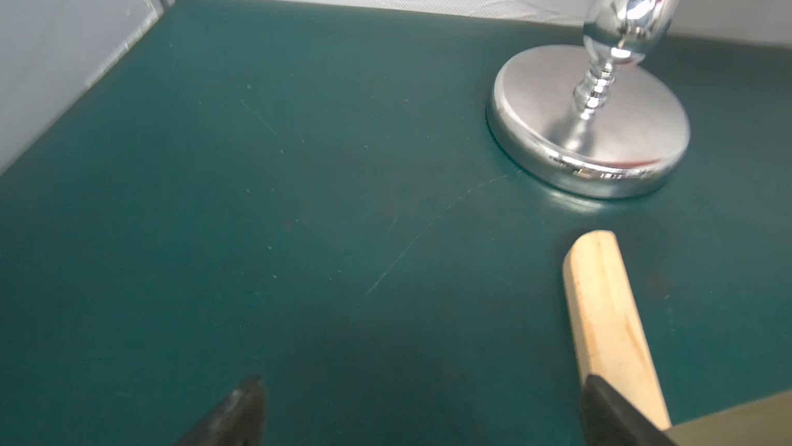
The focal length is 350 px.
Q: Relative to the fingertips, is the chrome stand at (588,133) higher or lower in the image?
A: higher
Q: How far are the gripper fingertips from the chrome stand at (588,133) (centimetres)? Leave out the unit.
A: 20.8
